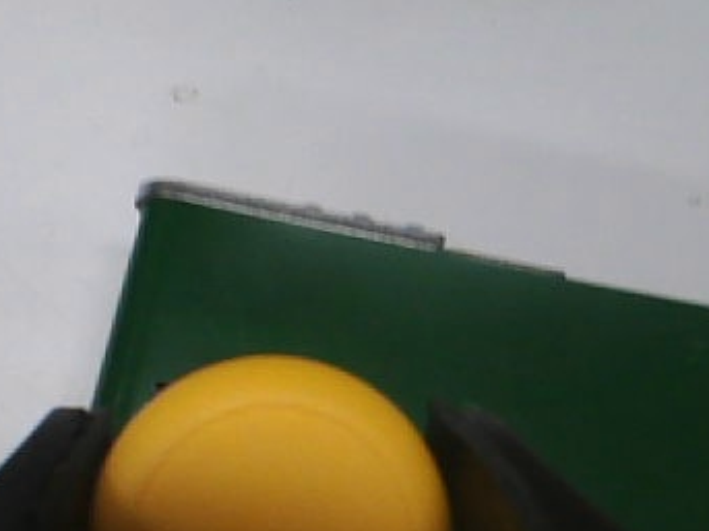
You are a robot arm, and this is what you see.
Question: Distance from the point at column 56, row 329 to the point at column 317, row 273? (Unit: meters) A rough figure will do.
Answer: Around 0.10 meters

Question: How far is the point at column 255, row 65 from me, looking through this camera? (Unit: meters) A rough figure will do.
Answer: Around 0.35 meters

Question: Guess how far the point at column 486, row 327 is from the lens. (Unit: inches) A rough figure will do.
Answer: Around 10 inches

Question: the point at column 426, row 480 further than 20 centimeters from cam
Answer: No

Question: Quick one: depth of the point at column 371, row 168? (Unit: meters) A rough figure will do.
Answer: Around 0.35 meters

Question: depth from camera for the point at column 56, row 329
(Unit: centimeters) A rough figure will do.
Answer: Around 31 centimeters

